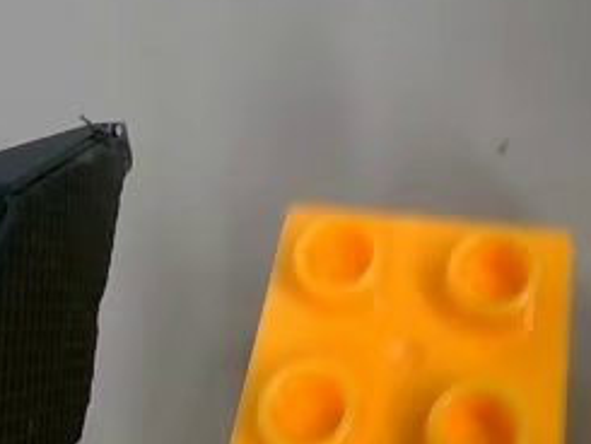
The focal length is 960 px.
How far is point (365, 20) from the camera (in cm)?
18.4
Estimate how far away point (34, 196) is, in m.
0.08
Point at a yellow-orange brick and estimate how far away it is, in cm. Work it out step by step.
Position in the image: (404, 396)
Endpoints: (245, 387), (565, 419)
Apparent size = √((565 - 245)² + (419 - 387)²) = 322 px
Physical size ≈ 3.6 cm
Depth = focal length · physical size / apparent size = 960 · 3.6 / 322 = 10.7 cm
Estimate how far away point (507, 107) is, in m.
0.17
